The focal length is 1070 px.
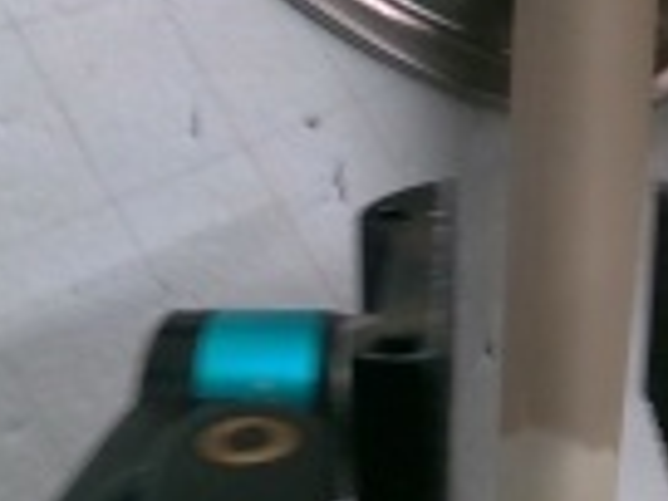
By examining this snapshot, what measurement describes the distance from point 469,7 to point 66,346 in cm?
8.0

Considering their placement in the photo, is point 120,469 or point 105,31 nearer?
point 120,469

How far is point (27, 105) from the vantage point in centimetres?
12.4

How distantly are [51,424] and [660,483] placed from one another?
0.085 metres

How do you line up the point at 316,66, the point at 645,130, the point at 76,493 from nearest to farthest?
the point at 76,493 → the point at 645,130 → the point at 316,66

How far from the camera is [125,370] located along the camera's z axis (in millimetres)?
118

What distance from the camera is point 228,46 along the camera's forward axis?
0.141 m

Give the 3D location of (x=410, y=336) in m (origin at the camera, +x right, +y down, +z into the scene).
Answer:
(0.006, 0.006, 0.077)

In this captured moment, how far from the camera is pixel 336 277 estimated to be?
0.136 m

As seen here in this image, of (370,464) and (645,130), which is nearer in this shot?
(370,464)

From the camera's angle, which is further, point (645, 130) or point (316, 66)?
point (316, 66)

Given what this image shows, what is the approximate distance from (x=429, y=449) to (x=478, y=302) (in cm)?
6.6

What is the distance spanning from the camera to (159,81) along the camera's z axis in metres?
0.134

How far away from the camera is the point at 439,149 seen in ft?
0.500

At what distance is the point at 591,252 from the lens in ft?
0.358

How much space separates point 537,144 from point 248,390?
5.3cm

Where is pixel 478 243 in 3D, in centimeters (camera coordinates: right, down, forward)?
(2.1, -0.1, 14.9)

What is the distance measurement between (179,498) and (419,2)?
0.348 feet

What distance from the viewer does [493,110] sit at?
16.1cm

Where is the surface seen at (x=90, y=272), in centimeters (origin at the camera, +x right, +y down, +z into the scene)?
(-2.6, 0.2, 12.1)

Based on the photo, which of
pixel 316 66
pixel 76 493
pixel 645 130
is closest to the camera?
pixel 76 493

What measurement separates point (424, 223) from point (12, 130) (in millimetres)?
53

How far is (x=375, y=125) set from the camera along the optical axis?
0.148 m
